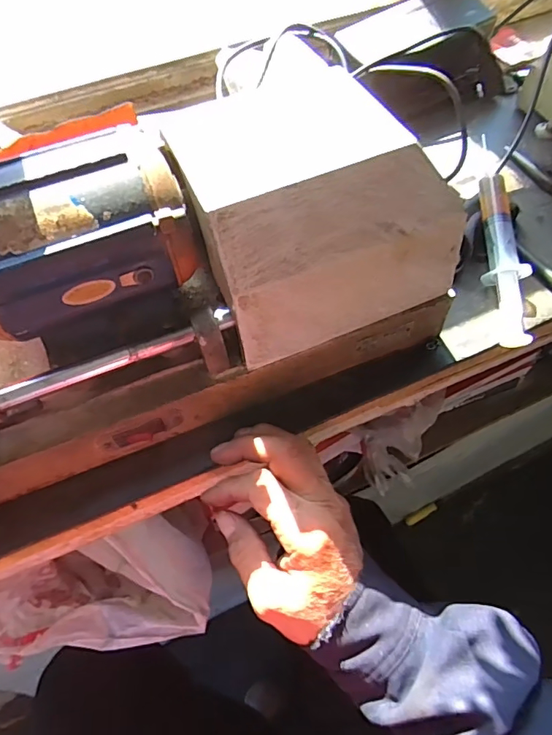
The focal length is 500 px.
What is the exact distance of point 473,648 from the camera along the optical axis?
297 millimetres

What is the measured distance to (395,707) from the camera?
0.937 feet

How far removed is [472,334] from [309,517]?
188 millimetres

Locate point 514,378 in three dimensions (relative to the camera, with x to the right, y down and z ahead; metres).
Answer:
(0.335, 0.016, 0.697)

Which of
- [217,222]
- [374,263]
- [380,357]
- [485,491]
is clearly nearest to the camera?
[217,222]

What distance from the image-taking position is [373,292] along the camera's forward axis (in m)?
0.304

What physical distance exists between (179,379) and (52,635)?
337 mm

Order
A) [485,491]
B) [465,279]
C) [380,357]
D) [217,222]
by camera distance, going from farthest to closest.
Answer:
1. [485,491]
2. [465,279]
3. [380,357]
4. [217,222]

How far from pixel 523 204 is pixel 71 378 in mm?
390

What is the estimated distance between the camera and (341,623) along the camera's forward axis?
29.0 cm

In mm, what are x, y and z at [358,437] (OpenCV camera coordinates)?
(109, 92, 655)

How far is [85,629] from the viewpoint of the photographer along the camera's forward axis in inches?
19.57

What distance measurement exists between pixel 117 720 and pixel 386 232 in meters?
0.539

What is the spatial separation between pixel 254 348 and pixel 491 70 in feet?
1.356

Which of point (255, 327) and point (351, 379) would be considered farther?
point (351, 379)

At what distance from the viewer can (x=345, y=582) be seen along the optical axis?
0.296m

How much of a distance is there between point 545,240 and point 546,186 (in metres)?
0.060

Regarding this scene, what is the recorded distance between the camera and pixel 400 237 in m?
0.281

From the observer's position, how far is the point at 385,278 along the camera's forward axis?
0.981ft

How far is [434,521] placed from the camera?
0.976m

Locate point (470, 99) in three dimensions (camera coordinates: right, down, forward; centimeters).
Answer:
(20.2, -27.9, 51.6)

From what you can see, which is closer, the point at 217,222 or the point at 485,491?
the point at 217,222

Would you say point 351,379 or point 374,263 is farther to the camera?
point 351,379
